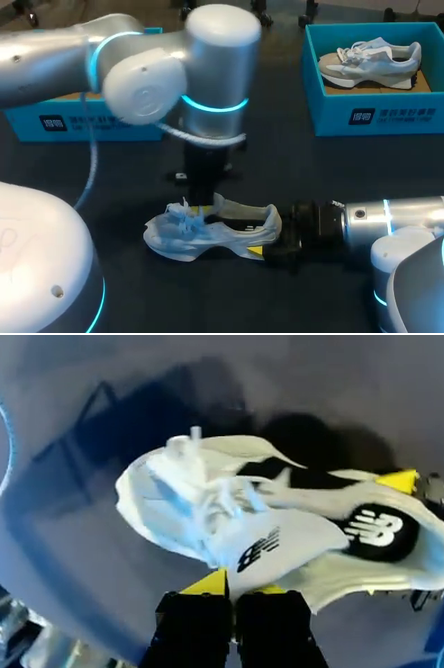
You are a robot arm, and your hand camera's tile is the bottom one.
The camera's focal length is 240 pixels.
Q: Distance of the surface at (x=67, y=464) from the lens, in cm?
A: 26.9 cm
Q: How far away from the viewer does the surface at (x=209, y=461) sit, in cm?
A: 16.0 cm
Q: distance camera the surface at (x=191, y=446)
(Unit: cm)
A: 16.3 cm
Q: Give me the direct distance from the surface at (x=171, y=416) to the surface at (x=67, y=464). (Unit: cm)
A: 16.6 cm
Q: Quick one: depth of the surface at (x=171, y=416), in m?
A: 0.229 m
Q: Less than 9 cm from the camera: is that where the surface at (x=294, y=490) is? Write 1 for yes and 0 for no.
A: 0
